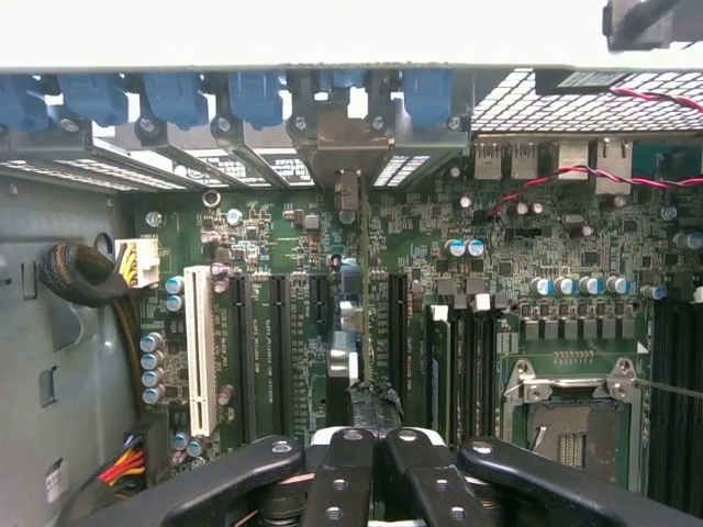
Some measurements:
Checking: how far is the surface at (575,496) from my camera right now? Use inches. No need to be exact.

3 inches.

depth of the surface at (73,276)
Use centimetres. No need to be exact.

16 centimetres.

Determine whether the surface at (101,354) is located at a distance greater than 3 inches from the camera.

Yep.

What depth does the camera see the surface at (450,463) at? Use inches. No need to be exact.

4 inches.

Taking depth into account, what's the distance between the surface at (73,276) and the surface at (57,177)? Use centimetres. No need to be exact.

4 centimetres.

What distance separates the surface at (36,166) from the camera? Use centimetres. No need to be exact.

14 centimetres.

